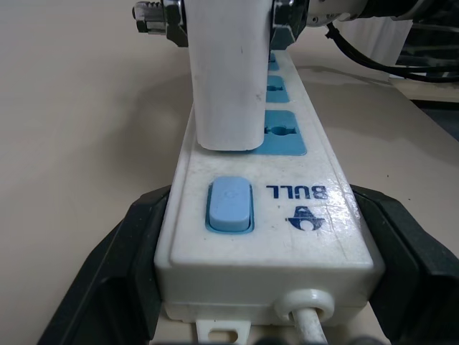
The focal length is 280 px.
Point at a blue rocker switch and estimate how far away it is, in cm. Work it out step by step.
Location: (229, 205)
Endpoints: (206, 205), (252, 205)
Size in pixels = 252 - 206 = 46 px
Real size ≈ 1.3 cm
Depth = focal length * real size / size in pixels = 280 * 1.3 / 46 = 7.9 cm
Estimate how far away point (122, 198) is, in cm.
12.5
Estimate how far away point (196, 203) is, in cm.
8.1
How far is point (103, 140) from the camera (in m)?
0.16
